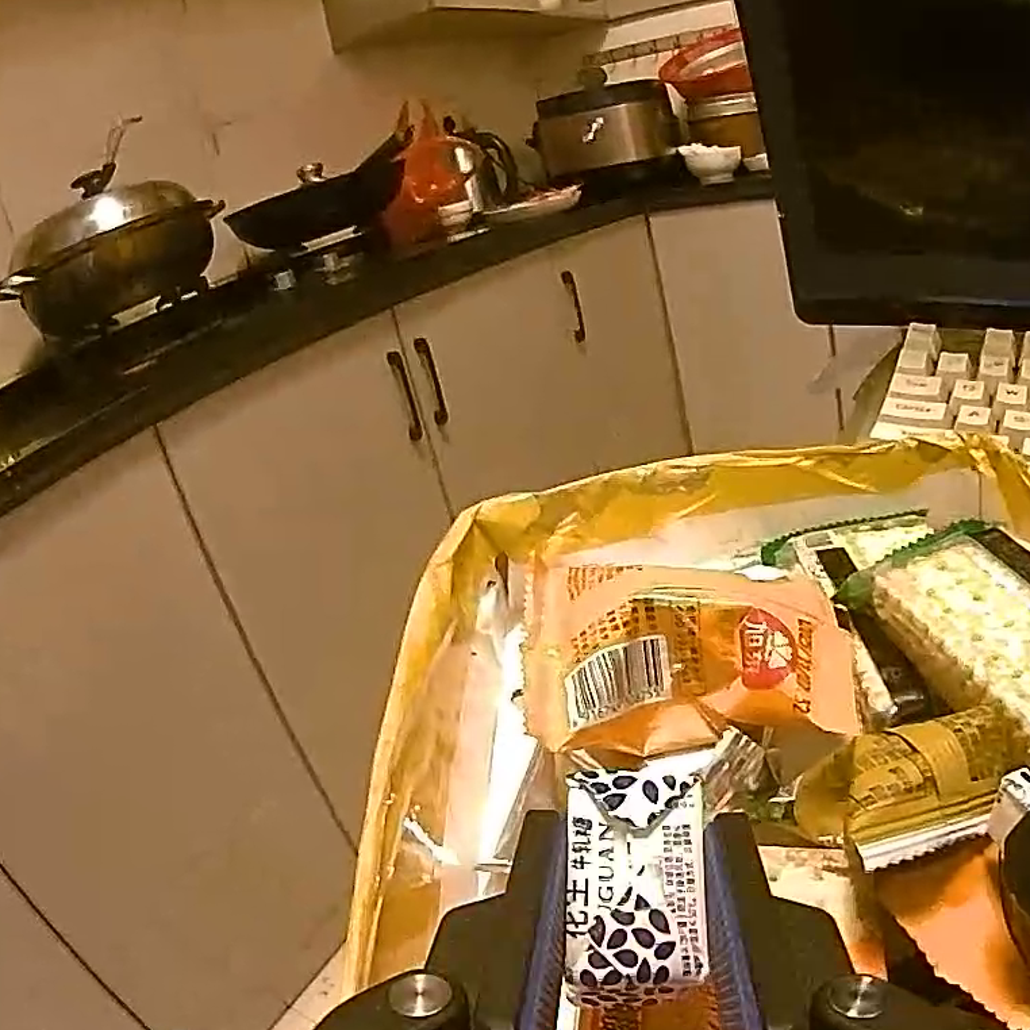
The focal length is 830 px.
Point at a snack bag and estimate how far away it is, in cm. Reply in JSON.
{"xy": [645, 657], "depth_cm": 19.1}
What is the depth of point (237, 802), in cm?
89.7
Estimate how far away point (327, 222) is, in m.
1.172
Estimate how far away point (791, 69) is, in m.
0.323
